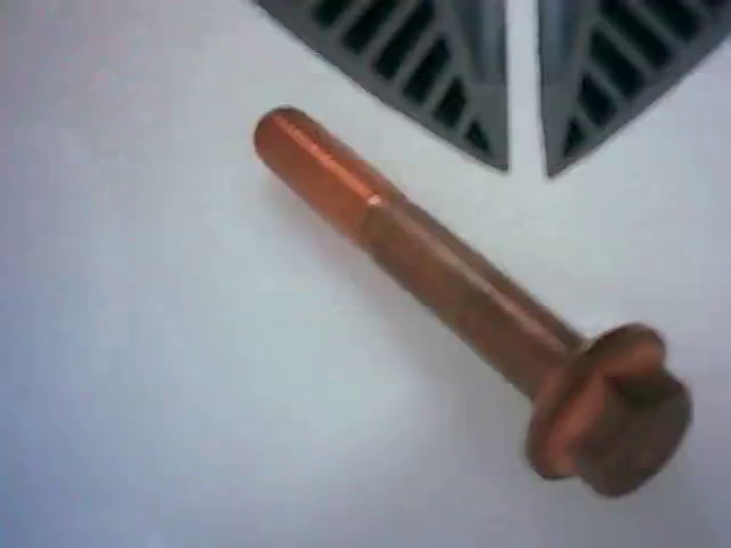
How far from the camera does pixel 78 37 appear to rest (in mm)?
127

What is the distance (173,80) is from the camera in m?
0.133

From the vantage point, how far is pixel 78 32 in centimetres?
12.6

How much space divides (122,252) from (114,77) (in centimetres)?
4.8

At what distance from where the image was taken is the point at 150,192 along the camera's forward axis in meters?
0.143

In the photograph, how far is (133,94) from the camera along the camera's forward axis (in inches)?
5.23

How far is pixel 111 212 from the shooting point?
0.144 meters

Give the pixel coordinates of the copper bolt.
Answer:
(446, 284)

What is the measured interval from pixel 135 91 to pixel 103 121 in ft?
0.038

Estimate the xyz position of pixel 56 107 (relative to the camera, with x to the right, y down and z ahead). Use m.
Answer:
(-0.075, -0.040, 0.132)

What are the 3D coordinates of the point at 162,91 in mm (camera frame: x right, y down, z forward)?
(-49, -45, 134)

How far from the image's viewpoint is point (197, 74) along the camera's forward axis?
0.133m

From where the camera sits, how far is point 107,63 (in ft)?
0.426
